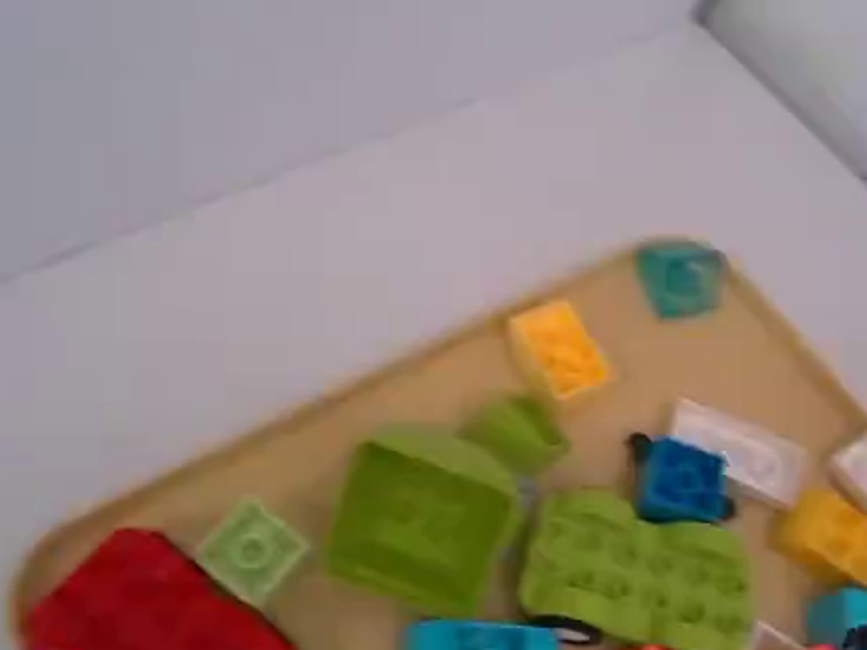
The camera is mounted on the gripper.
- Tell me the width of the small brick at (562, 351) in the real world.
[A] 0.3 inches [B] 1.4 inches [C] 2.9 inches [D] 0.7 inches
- [B]
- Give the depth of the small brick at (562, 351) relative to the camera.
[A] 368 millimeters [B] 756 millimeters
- [A]
